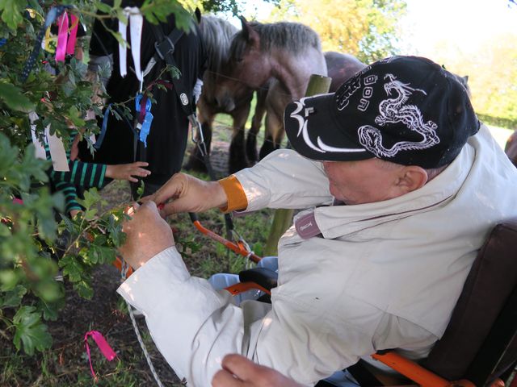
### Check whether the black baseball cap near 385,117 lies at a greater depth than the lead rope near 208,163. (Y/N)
N.

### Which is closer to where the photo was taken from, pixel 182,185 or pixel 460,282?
pixel 460,282

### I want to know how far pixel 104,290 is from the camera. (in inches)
69.4

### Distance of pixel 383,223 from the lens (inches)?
39.2

